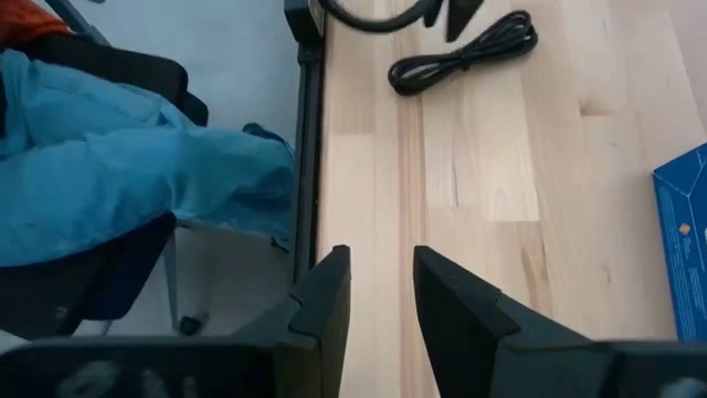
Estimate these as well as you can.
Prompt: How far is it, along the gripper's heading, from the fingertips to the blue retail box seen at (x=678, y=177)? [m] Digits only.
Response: 0.16

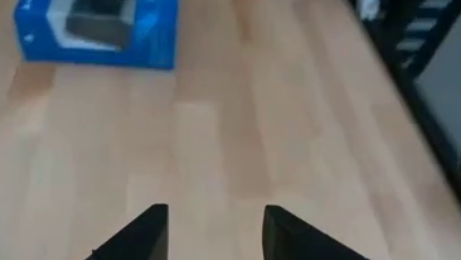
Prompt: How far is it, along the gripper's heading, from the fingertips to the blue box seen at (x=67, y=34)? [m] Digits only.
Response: 0.41

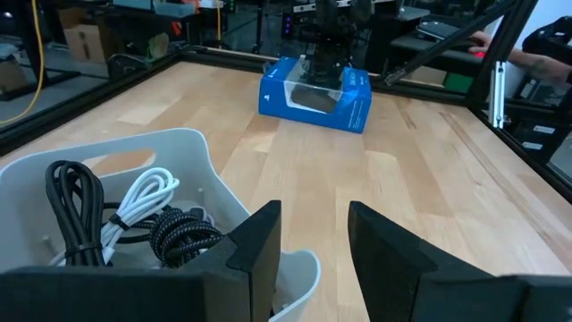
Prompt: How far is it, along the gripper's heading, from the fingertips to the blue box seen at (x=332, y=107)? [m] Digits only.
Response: 0.41

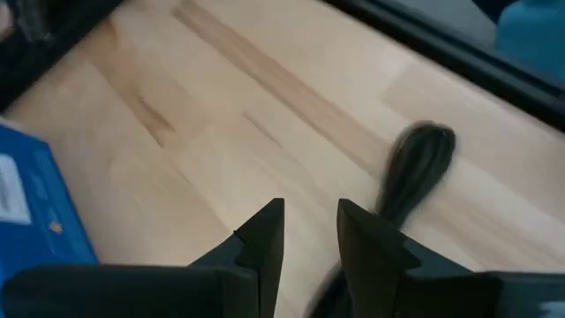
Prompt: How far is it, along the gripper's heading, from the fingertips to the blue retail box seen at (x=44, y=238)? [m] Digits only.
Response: 0.07

